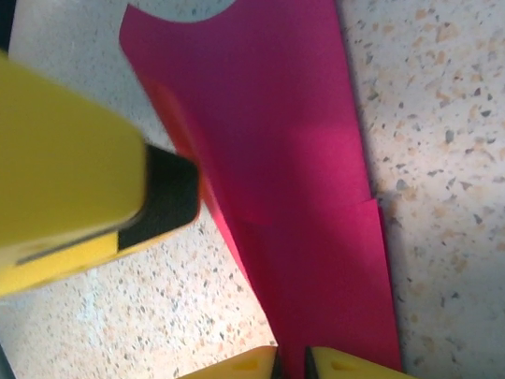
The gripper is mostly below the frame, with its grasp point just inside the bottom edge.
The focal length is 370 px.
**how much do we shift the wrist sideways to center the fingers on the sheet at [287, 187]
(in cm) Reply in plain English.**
0.2 centimeters to the left to line up with the sheet at [287, 187].

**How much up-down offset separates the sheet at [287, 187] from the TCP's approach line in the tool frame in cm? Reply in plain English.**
You need 3.2 centimeters up.

